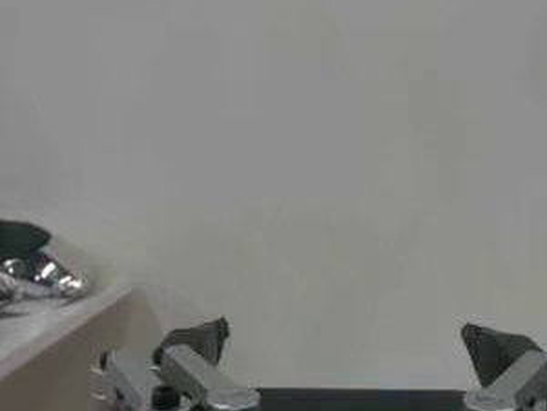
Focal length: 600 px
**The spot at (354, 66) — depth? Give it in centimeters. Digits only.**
69.6

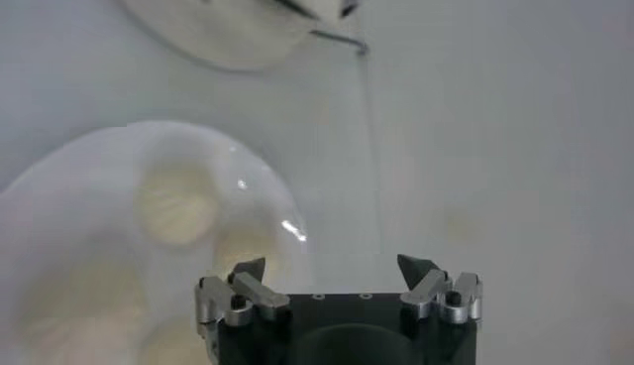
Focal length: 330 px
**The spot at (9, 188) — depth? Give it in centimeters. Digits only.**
23.2

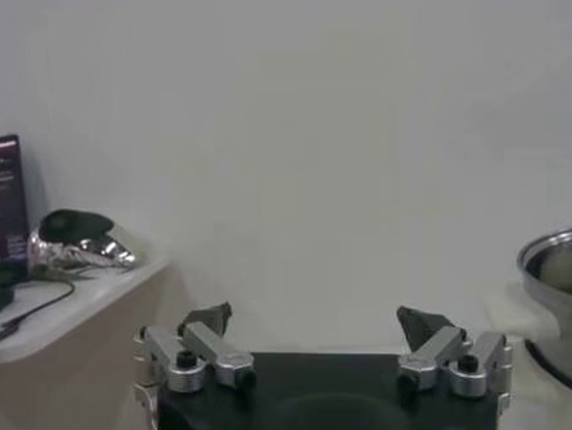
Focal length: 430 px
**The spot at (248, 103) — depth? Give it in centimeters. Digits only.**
72.9

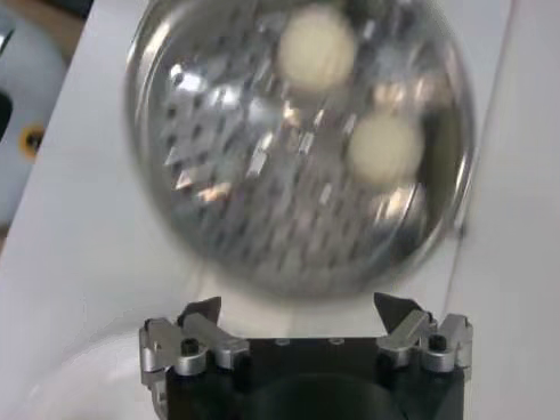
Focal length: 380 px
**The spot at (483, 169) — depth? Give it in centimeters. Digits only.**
60.2

